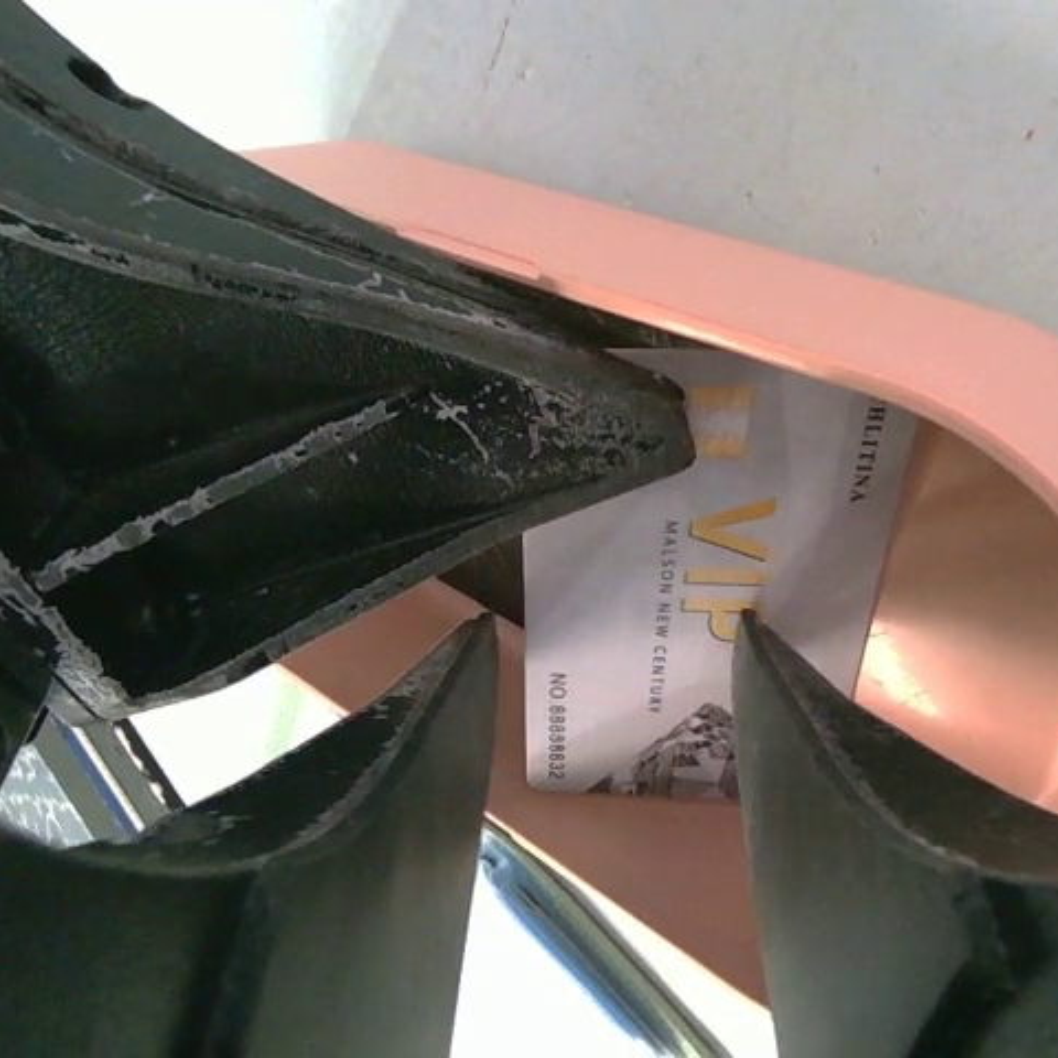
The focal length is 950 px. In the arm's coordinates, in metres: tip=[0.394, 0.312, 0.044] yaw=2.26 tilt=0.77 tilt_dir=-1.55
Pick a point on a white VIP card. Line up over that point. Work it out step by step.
White VIP card: at (671, 596)
Where the gripper would land: (613, 636)
Error right in the picture ≈ 0.007 m
Error up in the picture ≈ 0.007 m
Picture right, in the arm's axes = (cos(yaw), sin(yaw)) = (cos(2.26), sin(2.26)) = (-0.636, 0.772)
Picture up, in the arm's axes = (-sin(yaw), cos(yaw)) = (-0.772, -0.636)
Move = error right × picture right + error up × picture up = 0.007 × (-0.636, 0.772) + 0.007 × (-0.772, -0.636) = (-0.010, 0.001) m
Target = tip + move = (0.394, 0.312) + (-0.010, 0.001) = (0.384, 0.313) m
Distance to move = √((-0.010)² + 0.001²) = 0.010 m
Lined up before moving (within 0.02 m)? 0.010 < 0.02, so yes
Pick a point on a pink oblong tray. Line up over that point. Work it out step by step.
Pink oblong tray: at (1003, 378)
Where the gripper would land: (613, 636)
Error right in the picture ≈ 0.052 m
Error up in the picture ≈ 0.052 m
Picture right, in the arm's axes = (cos(yaw), sin(yaw)) = (cos(2.26), sin(2.26)) = (-0.636, 0.772)
Picture up, in the arm's axes = (-sin(yaw), cos(yaw)) = (-0.772, -0.636)
Move = error right × picture right + error up × picture up = 0.052 × (-0.636, 0.772) + 0.052 × (-0.772, -0.636) = (-0.073, 0.007) m
Target = tip + move = (0.394, 0.312) + (-0.073, 0.007) = (0.321, 0.319) m
Distance to move = √((-0.073)² + 0.007²) = 0.073 m
Lined up before moving (within 0.02 m)? 0.073 ≥ 0.02, so no
